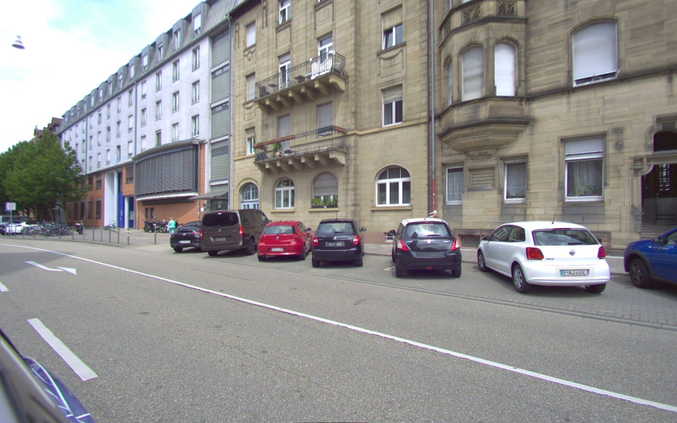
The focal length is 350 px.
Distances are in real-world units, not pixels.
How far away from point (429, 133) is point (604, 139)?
608 cm

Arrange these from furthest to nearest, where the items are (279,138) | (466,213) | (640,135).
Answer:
(279,138) > (466,213) > (640,135)

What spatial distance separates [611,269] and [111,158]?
48.4 m

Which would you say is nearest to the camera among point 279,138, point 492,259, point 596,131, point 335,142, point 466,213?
point 492,259

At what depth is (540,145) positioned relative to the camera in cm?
1231

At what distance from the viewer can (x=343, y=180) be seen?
17.7 m

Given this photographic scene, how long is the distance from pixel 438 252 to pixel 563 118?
722 centimetres

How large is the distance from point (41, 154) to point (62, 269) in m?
47.5

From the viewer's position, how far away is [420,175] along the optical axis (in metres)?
15.4

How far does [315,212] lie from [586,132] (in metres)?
12.2

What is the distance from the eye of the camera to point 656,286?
7.42 meters

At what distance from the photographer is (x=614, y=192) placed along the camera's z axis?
1098 centimetres

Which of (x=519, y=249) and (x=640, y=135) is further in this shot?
(x=640, y=135)

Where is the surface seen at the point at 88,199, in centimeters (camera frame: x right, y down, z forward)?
(-3341, -145, 4808)

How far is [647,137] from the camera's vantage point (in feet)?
34.4

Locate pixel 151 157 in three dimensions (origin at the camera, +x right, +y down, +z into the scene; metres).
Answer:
(-16.52, -4.69, 31.89)

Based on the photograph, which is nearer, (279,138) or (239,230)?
(239,230)

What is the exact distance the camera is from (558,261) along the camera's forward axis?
6867 millimetres

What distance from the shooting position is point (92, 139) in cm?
4865

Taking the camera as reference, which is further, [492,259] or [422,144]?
[422,144]

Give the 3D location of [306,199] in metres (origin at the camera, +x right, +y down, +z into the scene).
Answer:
(-1.46, -0.59, 19.47)

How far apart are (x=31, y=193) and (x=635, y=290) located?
59977 mm

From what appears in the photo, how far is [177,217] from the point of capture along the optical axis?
3069 cm
